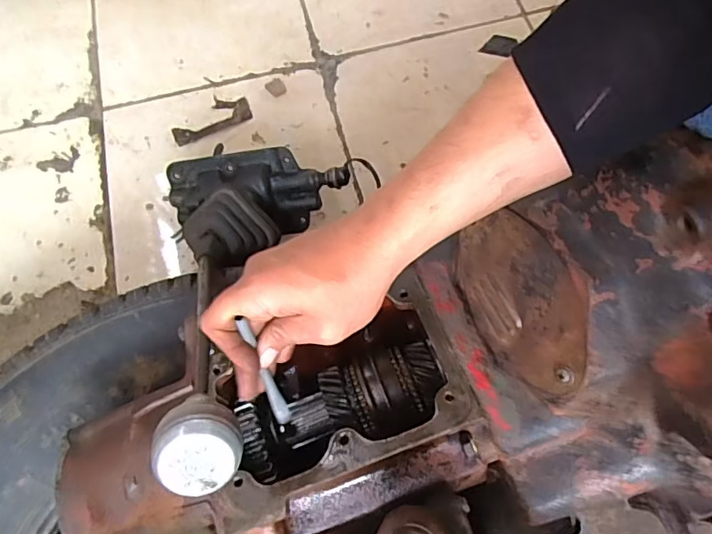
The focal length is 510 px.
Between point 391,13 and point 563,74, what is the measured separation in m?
0.80

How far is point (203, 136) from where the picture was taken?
865 millimetres

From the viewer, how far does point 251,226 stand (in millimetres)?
637

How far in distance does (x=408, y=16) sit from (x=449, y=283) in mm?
731

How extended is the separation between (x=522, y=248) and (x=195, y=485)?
0.26 meters

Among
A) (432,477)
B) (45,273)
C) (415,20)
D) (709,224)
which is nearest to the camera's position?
(709,224)

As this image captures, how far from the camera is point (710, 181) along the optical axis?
0.30m

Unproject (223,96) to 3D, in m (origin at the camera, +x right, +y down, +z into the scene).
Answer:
(-0.233, -0.300, 0.896)

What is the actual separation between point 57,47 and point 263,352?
0.87 m

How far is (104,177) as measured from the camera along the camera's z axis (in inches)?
32.66

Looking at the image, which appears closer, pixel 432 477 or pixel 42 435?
pixel 432 477

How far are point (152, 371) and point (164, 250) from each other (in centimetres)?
30.0

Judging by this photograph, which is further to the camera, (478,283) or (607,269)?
(478,283)

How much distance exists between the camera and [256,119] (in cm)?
87.7

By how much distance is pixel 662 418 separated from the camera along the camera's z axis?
0.33 meters

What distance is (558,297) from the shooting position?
13.60 inches

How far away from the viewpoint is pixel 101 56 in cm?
92.5

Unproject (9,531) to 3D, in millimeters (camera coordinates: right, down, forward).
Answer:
(-329, 252, 484)

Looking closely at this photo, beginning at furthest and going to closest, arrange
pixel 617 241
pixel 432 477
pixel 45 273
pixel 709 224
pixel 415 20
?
pixel 415 20
pixel 45 273
pixel 432 477
pixel 617 241
pixel 709 224

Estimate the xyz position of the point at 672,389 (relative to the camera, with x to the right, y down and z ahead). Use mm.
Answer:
(193, 75, 310)

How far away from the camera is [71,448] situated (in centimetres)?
41.9

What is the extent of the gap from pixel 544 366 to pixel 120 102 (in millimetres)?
852
